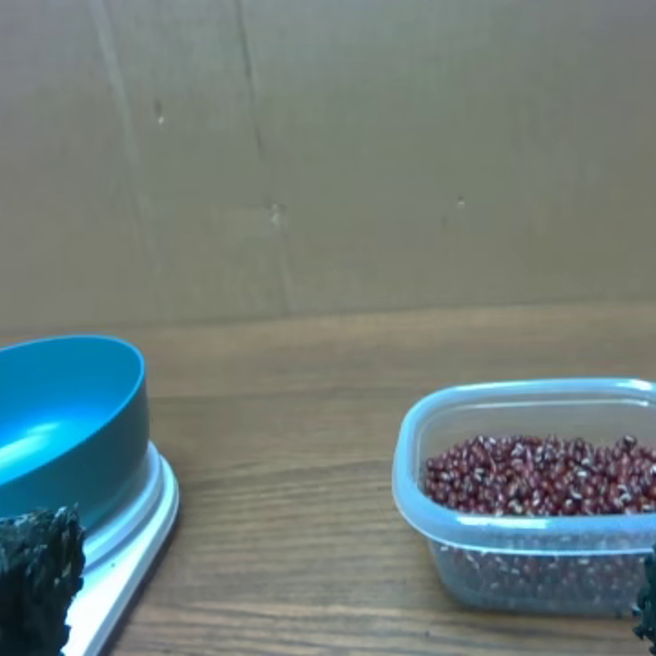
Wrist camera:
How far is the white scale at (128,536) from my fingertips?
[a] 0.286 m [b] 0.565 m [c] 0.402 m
a
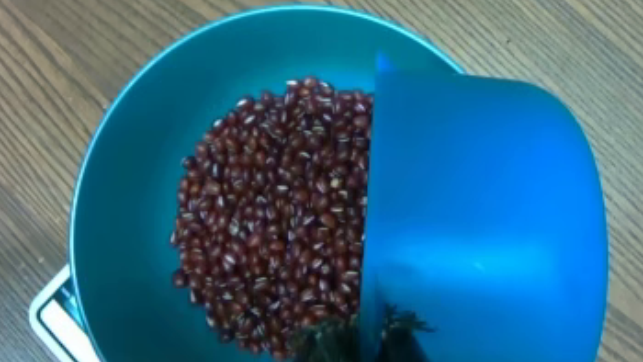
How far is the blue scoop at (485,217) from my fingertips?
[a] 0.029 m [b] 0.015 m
a
